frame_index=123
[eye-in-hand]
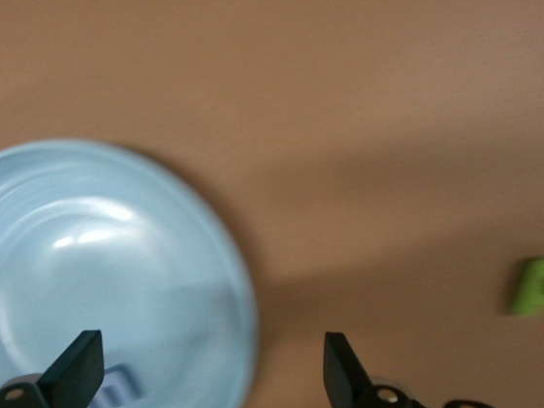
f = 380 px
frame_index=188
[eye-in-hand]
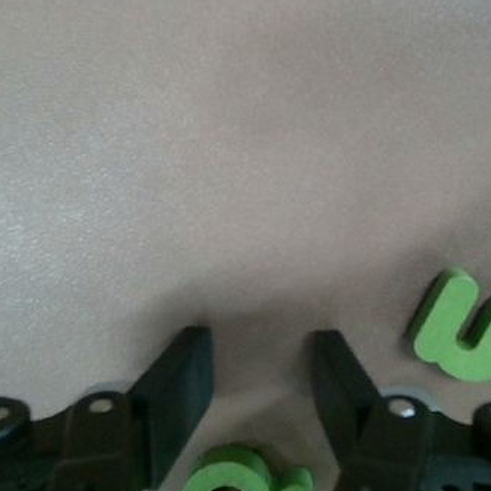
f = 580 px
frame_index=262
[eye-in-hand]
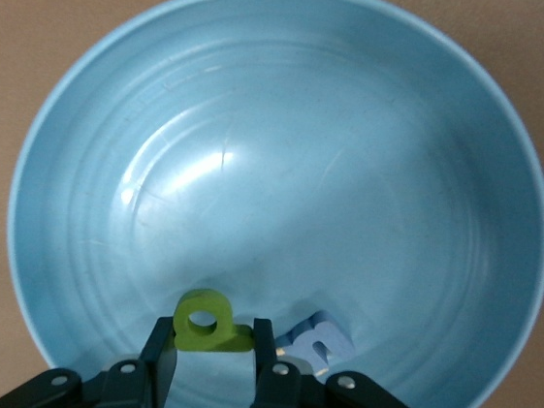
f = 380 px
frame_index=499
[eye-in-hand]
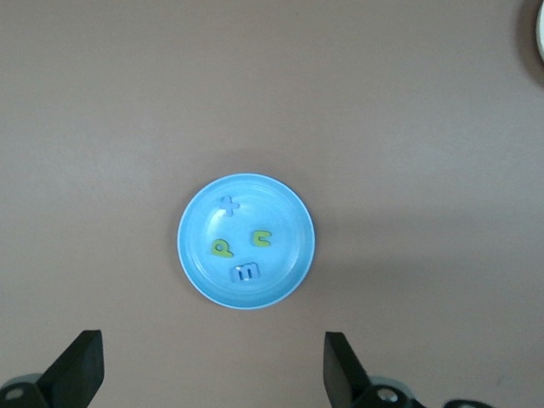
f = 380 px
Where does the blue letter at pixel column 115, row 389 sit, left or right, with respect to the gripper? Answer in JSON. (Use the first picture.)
{"value": "left"}
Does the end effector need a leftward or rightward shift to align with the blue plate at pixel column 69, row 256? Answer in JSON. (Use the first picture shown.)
{"value": "left"}
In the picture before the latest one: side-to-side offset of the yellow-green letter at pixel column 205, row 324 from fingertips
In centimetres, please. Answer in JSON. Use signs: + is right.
{"right_cm": -0.3}
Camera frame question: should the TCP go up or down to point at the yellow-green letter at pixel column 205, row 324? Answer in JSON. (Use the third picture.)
{"value": "up"}
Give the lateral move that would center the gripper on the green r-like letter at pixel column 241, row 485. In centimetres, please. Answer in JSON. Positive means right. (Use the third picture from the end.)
{"right_cm": -0.4}
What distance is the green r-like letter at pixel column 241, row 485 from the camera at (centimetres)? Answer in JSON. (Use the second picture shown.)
{"value_cm": 15.1}
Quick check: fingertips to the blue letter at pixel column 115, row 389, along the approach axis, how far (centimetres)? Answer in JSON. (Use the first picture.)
{"value_cm": 4.7}
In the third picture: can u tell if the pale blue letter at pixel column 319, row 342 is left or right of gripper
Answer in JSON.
{"value": "right"}
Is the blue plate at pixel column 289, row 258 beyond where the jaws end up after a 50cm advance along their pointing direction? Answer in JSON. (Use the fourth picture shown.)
{"value": false}
